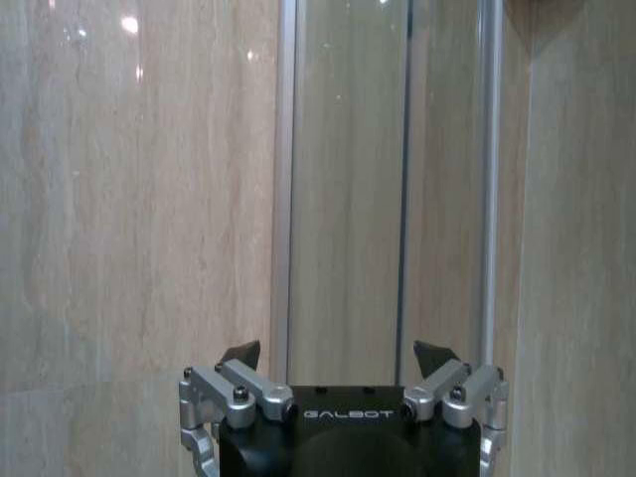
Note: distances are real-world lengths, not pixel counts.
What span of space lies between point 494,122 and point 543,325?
3.178ft

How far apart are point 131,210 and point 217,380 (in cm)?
55.6

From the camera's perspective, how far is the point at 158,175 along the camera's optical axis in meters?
0.617

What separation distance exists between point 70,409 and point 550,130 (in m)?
1.373

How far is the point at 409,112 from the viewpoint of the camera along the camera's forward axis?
375mm

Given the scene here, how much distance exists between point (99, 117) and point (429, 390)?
0.656m

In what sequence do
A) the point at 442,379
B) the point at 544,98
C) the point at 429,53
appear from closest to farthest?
the point at 442,379, the point at 429,53, the point at 544,98

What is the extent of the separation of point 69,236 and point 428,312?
601 millimetres

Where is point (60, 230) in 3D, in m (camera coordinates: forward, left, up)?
(0.557, 0.451, 0.015)

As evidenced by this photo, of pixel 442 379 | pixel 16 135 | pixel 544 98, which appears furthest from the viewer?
pixel 544 98

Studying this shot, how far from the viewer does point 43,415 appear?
559 millimetres

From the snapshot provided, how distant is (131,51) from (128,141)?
12.4 centimetres

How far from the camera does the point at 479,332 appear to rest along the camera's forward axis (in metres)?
0.327

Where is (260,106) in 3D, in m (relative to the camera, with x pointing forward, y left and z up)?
(0.697, 0.128, 0.219)

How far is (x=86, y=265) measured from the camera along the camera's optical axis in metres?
0.575

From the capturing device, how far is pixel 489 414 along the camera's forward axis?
0.157 meters

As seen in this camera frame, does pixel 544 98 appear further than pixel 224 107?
Yes

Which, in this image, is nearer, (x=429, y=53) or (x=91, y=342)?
(x=429, y=53)

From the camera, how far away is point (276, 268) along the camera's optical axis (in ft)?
2.332

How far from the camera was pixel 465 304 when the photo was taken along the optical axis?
0.337 meters

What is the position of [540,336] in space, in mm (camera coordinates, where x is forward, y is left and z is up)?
(1060, -729, -236)

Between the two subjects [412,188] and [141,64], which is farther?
[141,64]

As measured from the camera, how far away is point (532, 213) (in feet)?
3.579
